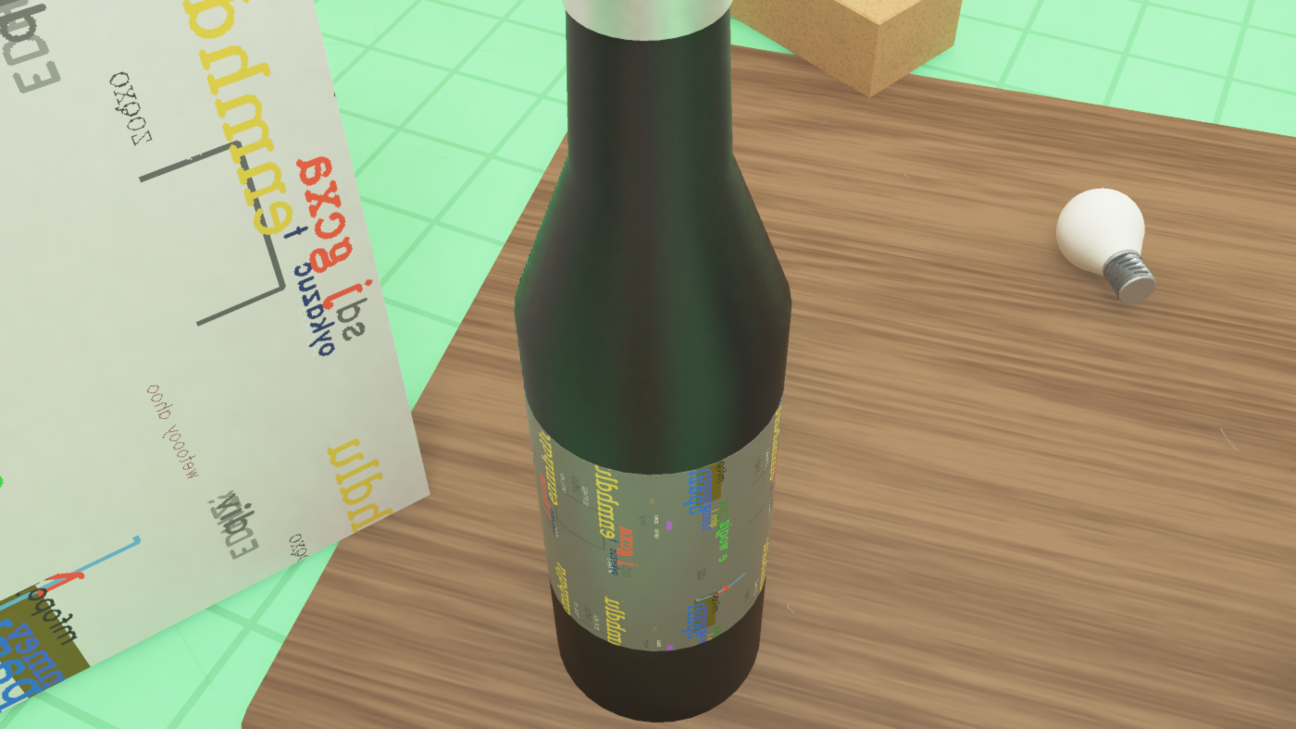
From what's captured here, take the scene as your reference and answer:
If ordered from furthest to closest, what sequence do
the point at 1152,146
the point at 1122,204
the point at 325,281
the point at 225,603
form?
the point at 1152,146 → the point at 1122,204 → the point at 225,603 → the point at 325,281

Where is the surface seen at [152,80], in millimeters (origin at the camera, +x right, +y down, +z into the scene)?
(-104, -60, 273)

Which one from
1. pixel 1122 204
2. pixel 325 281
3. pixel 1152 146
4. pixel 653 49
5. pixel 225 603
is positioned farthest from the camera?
pixel 1152 146

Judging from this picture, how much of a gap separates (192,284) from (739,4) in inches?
13.53

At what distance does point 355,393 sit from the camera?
368 mm

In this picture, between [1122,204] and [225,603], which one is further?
[1122,204]

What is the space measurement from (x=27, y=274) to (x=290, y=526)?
127mm

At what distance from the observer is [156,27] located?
266 millimetres

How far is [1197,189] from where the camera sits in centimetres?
51.2

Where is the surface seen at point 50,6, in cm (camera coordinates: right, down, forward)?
(-11.5, -6.9, 25.2)

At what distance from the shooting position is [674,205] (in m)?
0.242

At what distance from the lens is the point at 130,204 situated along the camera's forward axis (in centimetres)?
28.9

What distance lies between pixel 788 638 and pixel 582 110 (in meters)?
0.202

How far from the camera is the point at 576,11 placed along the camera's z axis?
21.8 cm

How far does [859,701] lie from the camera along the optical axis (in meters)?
0.368

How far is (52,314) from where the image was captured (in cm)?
29.5

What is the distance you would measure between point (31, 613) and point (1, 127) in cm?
15.0

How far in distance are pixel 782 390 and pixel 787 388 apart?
0.509ft

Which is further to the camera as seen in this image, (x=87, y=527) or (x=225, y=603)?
(x=225, y=603)

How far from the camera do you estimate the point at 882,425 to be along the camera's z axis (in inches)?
17.12

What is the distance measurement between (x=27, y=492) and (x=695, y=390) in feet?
0.582

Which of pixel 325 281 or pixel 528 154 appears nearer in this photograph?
pixel 325 281

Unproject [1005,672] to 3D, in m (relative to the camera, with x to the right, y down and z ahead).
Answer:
(0.103, 0.088, 0.373)
